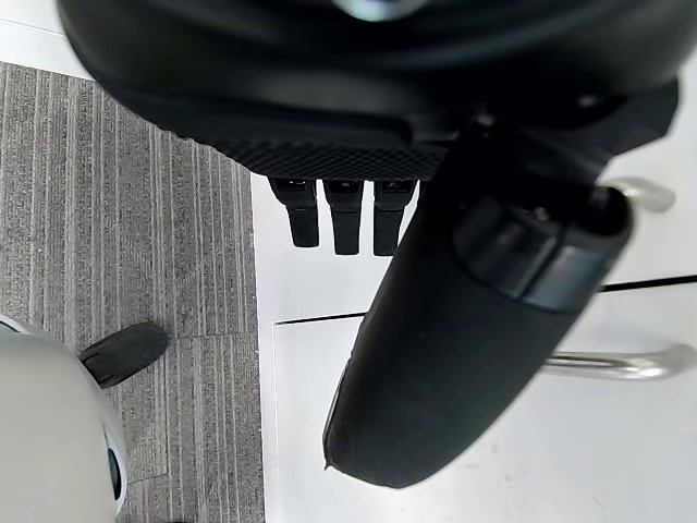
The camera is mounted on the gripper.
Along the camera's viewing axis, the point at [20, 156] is 0.506 m out.
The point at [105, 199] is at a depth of 0.561 m.
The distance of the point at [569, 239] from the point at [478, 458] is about 0.215 m.
